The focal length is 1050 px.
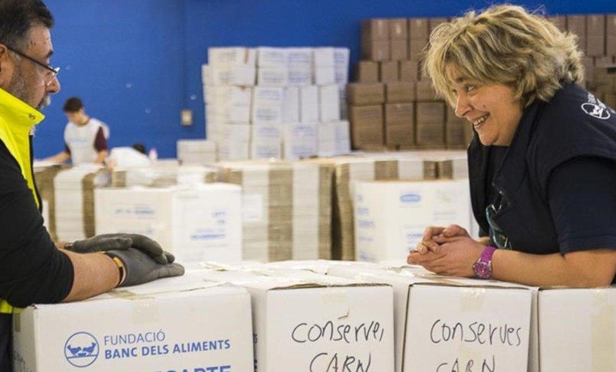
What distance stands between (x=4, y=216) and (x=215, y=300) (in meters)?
0.52

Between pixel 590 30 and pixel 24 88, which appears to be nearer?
pixel 24 88

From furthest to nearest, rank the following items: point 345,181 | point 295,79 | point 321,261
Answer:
point 295,79 → point 345,181 → point 321,261

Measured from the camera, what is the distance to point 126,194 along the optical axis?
576 centimetres

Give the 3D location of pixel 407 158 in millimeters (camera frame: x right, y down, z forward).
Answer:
(633, -174, 6703)

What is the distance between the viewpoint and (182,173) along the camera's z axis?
241 inches

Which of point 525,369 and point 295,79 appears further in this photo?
point 295,79

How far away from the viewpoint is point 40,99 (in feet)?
8.52

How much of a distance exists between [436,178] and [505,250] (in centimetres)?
383

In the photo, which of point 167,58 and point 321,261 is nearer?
point 321,261

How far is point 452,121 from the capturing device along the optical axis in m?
13.3

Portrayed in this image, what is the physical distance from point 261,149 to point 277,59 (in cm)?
108

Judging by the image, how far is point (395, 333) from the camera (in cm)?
257

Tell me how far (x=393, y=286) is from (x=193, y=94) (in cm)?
1122

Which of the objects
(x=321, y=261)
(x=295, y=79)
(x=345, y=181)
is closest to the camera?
(x=321, y=261)

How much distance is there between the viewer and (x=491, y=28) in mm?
2789

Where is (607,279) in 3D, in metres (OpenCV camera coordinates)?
(0.74, 0.23, 2.63)

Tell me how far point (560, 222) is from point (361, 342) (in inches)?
23.3

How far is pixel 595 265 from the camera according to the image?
8.55ft

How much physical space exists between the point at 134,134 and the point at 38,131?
1229 mm

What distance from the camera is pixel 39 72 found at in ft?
8.41

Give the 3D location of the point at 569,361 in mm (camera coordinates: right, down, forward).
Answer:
(639, 429, 2580)

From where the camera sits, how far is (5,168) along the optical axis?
228cm
